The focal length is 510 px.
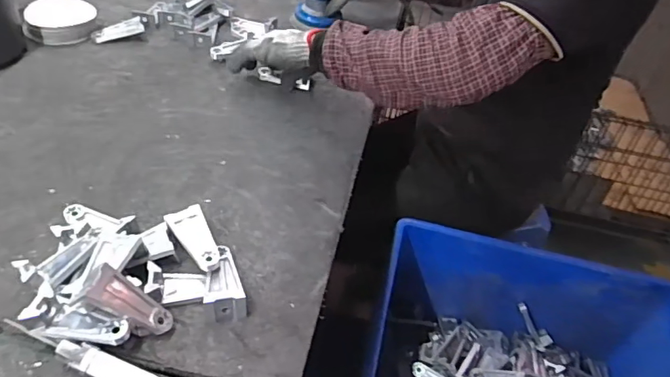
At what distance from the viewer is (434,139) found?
3.404ft

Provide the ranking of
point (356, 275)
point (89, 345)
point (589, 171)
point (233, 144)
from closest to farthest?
point (89, 345) → point (233, 144) → point (356, 275) → point (589, 171)

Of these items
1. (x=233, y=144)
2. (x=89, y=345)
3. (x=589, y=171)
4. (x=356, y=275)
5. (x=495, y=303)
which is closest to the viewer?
(x=89, y=345)

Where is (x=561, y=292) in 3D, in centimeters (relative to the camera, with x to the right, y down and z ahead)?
(45.0, 20.8, 101.1)

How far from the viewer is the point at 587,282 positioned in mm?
952

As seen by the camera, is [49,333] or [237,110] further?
[237,110]

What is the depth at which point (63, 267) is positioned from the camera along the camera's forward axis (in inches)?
21.82

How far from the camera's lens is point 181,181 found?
69.9 cm

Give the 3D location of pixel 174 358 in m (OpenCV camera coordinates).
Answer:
(-0.163, 0.172, 0.510)

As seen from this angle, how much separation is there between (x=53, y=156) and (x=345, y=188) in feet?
1.334

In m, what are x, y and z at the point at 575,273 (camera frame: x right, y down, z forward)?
(0.450, 0.160, 0.953)

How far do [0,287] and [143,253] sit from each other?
0.155m

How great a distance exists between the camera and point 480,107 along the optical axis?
34.55 inches

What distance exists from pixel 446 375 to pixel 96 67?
80.7cm

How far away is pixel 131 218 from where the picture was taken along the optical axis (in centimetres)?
60.3

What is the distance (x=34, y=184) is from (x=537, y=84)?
71.9 cm

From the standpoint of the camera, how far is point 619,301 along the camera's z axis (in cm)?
92.3

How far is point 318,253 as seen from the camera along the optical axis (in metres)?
0.633

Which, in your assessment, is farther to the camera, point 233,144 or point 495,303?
point 495,303

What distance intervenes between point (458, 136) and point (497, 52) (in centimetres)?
32.8

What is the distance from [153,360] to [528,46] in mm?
567

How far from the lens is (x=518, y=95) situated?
0.791m

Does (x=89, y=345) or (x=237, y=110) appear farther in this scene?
(x=237, y=110)
